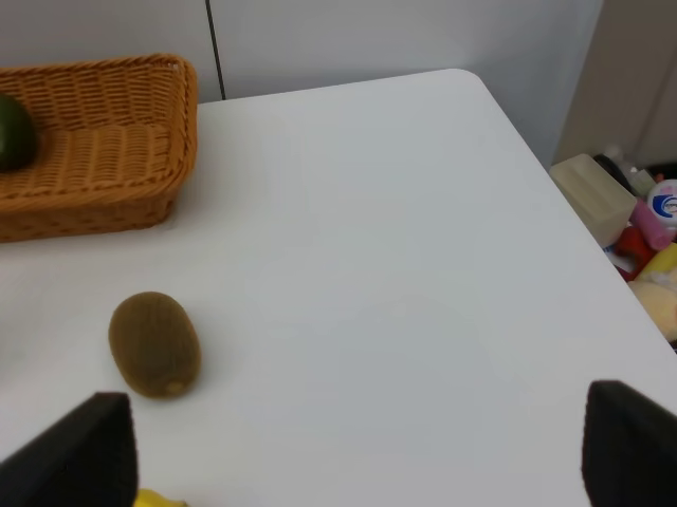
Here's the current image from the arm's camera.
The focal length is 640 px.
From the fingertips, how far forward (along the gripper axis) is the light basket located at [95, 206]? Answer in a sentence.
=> Along the tool axis, the light basket sits beyond the tool tip by 36.0 centimeters.
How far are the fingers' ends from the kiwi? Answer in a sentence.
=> Measured from the fingertips, the kiwi is 29.8 centimeters away.
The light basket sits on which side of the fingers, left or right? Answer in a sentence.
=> To center on the light basket, the arm must translate left.
